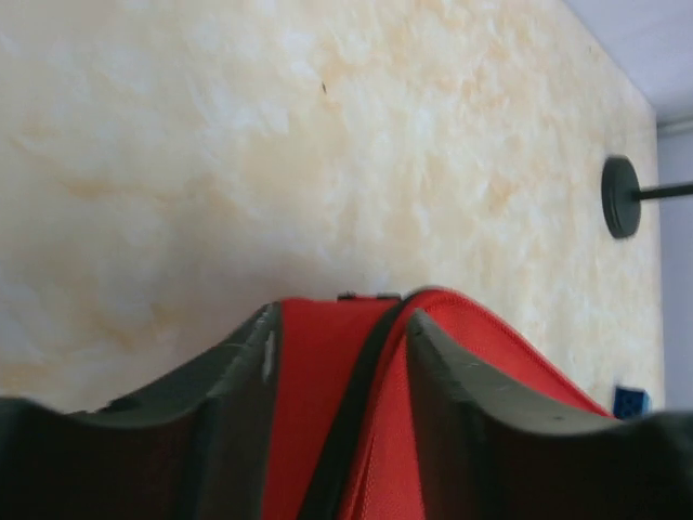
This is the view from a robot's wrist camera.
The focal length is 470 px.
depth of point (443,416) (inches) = 3.6
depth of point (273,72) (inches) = 9.6
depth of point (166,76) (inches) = 8.0
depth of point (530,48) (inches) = 18.1
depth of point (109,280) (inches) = 7.2
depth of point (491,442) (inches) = 2.5
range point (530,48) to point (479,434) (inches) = 19.1
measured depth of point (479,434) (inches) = 2.7
